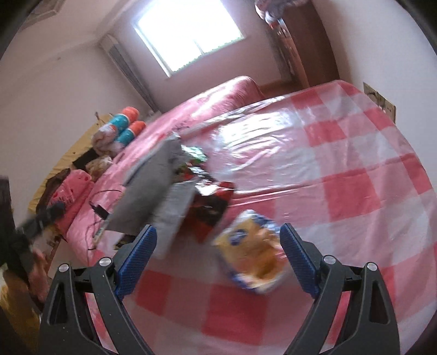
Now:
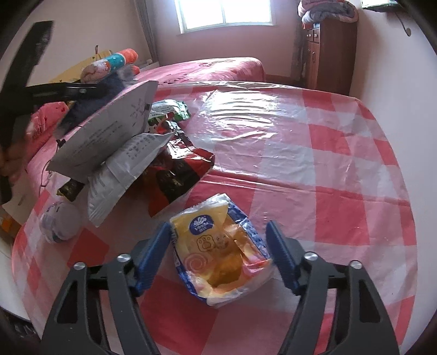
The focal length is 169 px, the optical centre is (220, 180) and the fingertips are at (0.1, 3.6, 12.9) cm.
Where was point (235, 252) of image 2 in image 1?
[267, 248]
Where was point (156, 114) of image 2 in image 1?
[179, 164]
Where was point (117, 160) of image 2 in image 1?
[164, 209]
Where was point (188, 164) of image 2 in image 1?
[218, 196]
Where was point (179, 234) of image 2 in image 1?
[224, 249]
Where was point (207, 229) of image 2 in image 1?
[243, 238]
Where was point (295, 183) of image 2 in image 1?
[304, 181]
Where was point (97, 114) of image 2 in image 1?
[136, 177]
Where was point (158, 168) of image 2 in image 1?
[196, 206]
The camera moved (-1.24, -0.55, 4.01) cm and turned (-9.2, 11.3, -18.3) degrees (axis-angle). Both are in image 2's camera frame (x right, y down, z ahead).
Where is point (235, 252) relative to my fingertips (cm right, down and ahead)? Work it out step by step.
In image 1: (267, 248)
Lens distortion: too large to triangulate
Estimated depth: about 10.2 cm
Right of the camera: about 1.0 cm
Down from the camera: about 4.7 cm
Offset = (right, down, depth) - fingertips = (1.0, 4.7, 10.2) - (0.1, 3.6, 12.9) = (0.9, 1.1, -2.7) cm
Between the fingers? maybe
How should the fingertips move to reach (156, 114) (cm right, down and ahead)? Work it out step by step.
In image 1: (179, 164)
Lens distortion: too large to triangulate
Estimated depth: about 21.6 cm
Right of the camera: about -9.1 cm
Down from the camera: about -9.4 cm
Offset = (right, down, depth) - fingertips = (-9.1, -9.4, 21.6) - (0.1, 3.6, 12.9) = (-9.2, -13.0, 8.7) cm
Between the fingers? no
